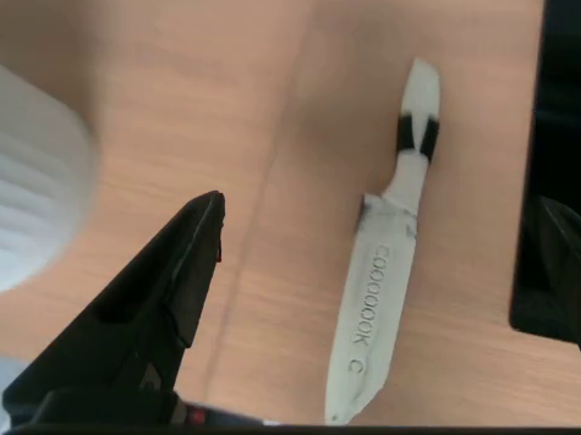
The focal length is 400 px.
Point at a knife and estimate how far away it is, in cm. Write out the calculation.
Pixel: (383, 252)
Opposite edges: (356, 237), (413, 250)
Size in pixels = sqrt((413 - 356)**2 + (250 - 237)**2) = 58 px
Actual size ~ 4.2 cm
Depth = focal length * actual size / size in pixels = 400 * 4.2 / 58 = 29.0 cm
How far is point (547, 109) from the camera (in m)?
0.33
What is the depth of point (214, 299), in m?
0.29
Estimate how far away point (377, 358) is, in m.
0.26
